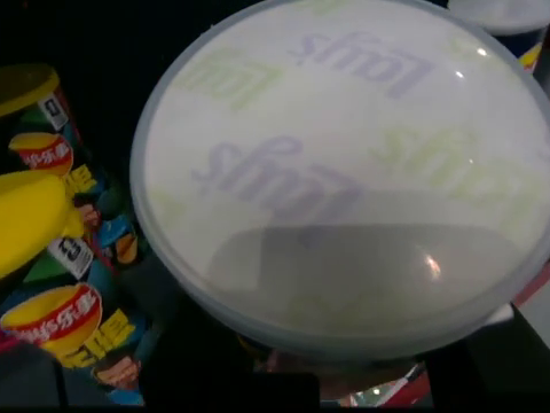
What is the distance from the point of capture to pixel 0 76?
0.311 meters

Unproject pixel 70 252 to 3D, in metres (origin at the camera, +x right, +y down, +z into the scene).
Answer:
(-0.094, 0.022, 0.180)

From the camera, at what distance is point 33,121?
0.293m

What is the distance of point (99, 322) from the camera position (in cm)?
20.2

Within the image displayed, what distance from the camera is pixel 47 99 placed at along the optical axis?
0.971 feet

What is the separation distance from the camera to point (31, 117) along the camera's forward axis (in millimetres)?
291

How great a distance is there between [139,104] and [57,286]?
309 millimetres

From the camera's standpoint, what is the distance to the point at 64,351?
0.653ft

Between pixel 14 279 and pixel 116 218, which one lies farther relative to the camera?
pixel 116 218

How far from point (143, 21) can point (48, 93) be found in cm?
15.3

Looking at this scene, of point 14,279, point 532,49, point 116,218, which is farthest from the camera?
point 116,218

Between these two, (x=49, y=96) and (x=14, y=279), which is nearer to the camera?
(x=14, y=279)

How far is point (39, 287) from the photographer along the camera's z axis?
174 mm

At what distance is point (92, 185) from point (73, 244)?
173 millimetres

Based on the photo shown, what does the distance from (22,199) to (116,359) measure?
0.339 ft

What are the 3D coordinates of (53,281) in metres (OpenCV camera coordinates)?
(-0.100, 0.035, 0.177)

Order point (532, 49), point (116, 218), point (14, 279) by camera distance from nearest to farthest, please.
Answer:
point (14, 279) < point (532, 49) < point (116, 218)

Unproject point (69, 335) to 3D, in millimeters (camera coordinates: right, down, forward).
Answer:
(-102, 65, 193)

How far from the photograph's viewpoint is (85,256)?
0.619 feet

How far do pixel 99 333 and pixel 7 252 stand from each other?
2.58 inches

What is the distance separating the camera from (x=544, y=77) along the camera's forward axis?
518mm

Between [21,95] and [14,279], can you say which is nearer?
[14,279]

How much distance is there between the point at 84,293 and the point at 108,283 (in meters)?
0.015
